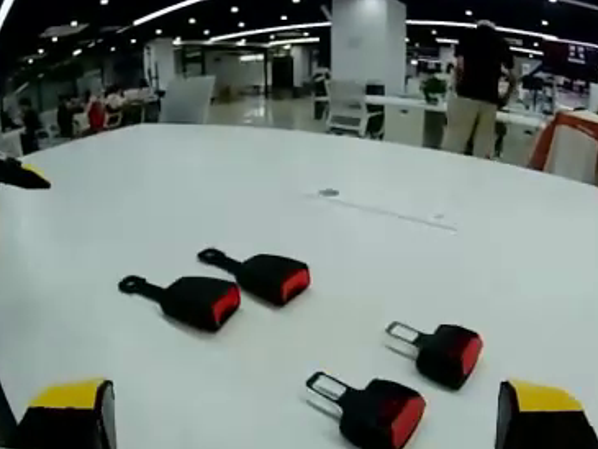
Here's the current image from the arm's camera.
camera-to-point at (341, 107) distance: 9 ft.
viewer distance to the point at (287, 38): 18 ft.
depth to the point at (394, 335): 1 ft.
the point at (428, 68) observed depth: 17 ft.
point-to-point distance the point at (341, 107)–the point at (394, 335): 9 ft.
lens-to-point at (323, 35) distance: 18 ft.
